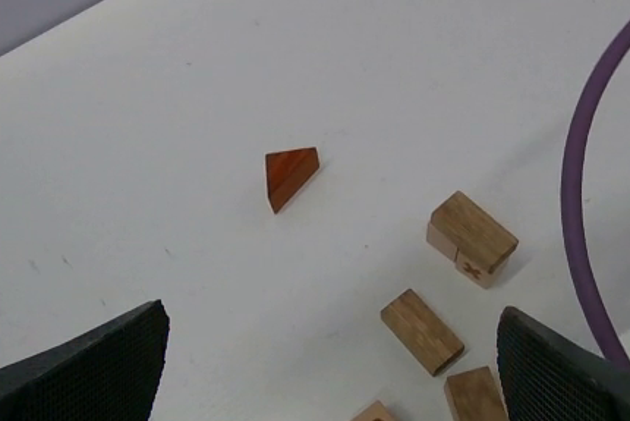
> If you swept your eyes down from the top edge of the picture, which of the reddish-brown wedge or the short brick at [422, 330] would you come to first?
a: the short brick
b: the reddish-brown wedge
b
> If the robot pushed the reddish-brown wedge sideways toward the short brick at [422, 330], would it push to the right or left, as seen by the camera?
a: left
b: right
b
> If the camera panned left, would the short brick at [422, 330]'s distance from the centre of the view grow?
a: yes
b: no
a
